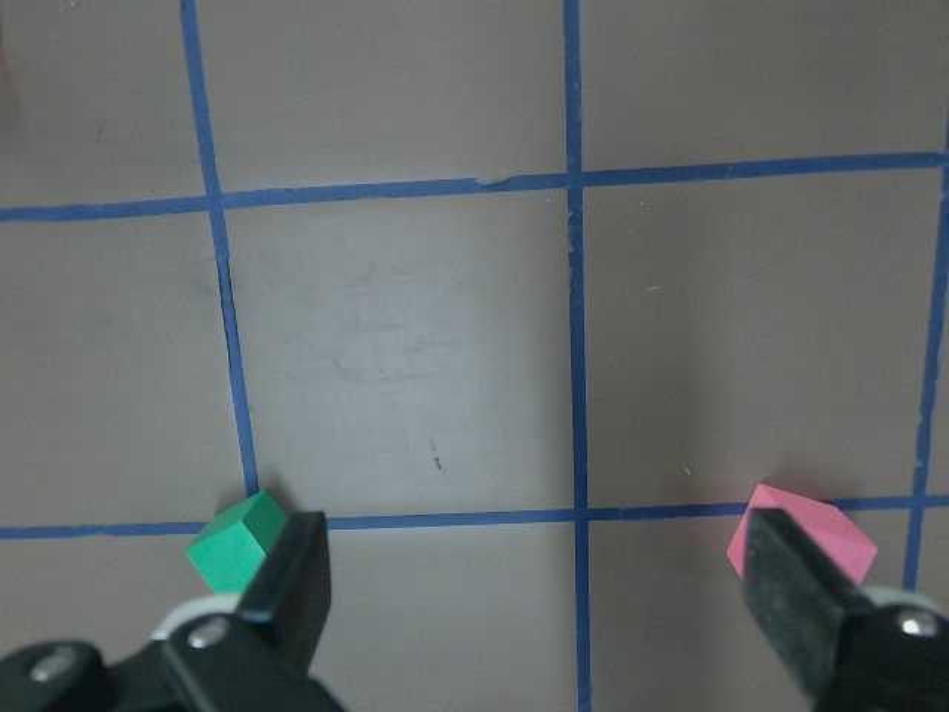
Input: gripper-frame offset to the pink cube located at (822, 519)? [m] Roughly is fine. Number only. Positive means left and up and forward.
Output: (-0.20, -0.13, 0.28)
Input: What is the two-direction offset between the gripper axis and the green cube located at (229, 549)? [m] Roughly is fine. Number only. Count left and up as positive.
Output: (0.19, -0.15)
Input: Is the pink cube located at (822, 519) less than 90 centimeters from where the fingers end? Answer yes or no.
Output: Yes
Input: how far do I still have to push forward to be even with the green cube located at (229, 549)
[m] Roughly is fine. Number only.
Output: 0.27
